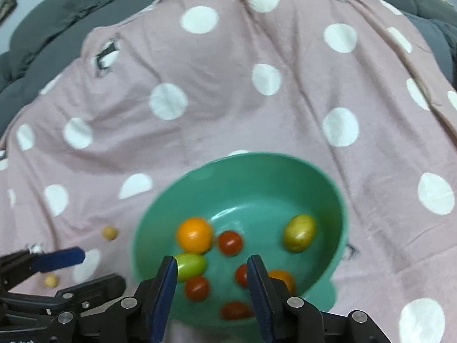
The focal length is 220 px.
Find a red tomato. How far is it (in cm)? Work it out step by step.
Pixel: (197, 288)
Endpoints: (184, 288), (210, 288)
Size in the image = 210 - 184 = 26 px
Physical size ≈ 2.7 cm
Depth = focal length * physical size / size in the image = 220 * 2.7 / 26 = 22.8 cm
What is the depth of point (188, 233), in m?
0.255
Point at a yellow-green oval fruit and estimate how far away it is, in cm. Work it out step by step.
Pixel: (299, 233)
Endpoints: (289, 251), (309, 215)
Size in the image = sqrt((309 - 289)^2 + (251 - 215)^2) = 41 px
Physical size ≈ 4.4 cm
Depth = focal length * physical size / size in the image = 220 * 4.4 / 41 = 23.6 cm
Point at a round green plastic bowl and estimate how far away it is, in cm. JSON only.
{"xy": [333, 188], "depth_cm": 17.9}
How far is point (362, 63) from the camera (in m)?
0.265
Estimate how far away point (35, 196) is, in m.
0.395
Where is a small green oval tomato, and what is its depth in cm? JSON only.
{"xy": [192, 265], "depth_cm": 23.6}
